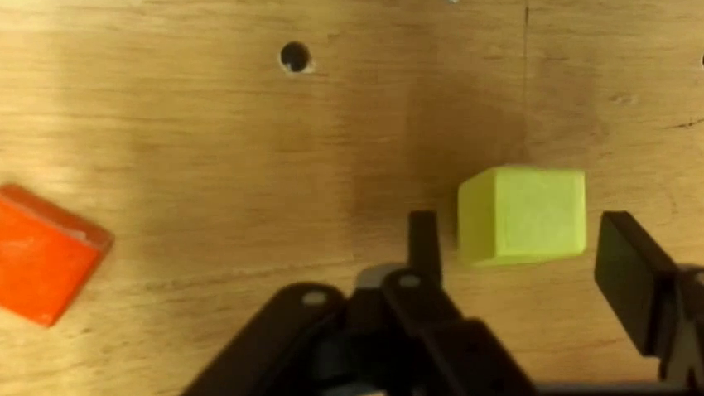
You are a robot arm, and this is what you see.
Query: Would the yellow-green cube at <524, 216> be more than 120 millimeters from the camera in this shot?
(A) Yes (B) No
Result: (A) Yes
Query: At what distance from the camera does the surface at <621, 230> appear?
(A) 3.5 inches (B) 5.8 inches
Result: (B) 5.8 inches
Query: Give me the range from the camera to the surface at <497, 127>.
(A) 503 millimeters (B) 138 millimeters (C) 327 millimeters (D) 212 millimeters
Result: (D) 212 millimeters
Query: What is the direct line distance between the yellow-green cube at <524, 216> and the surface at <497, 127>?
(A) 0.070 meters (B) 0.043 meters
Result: (B) 0.043 meters
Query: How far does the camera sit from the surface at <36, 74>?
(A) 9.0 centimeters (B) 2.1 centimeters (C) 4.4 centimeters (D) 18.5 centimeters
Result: (D) 18.5 centimeters
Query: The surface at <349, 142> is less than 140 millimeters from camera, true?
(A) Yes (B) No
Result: (B) No
